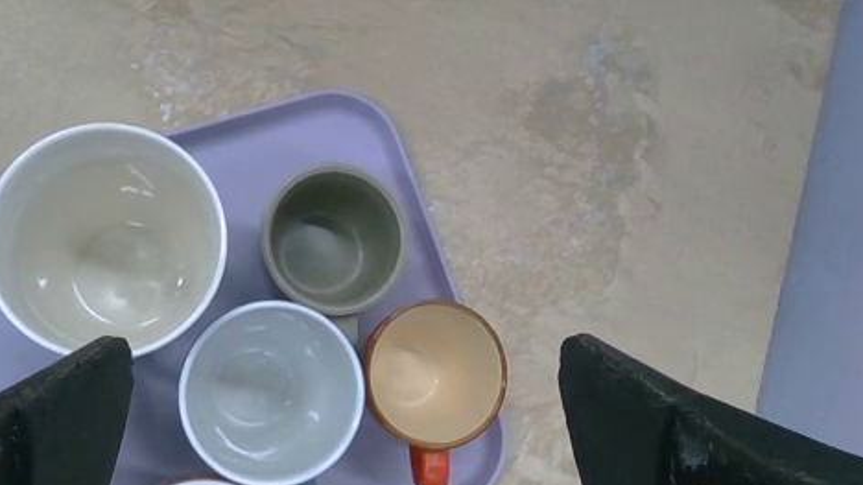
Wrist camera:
From the gripper, is the orange cup located at (x=437, y=373) toward the left or right edge of the image? right
Answer right or left: which side of the light blue cup located at (x=270, y=390) is the gripper on in the image? right
If you start at the grey-green cup located at (x=334, y=233) and move toward the light blue cup located at (x=270, y=390) in the picture, do you go down or up? down
